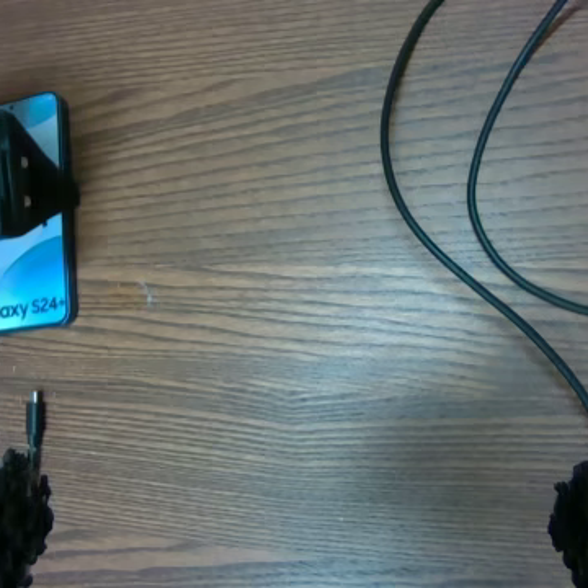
end effector to the phone at x=25, y=267 axial: 24.4 centimeters
the phone at x=25, y=267 offset left or right: 18.7 centimeters left
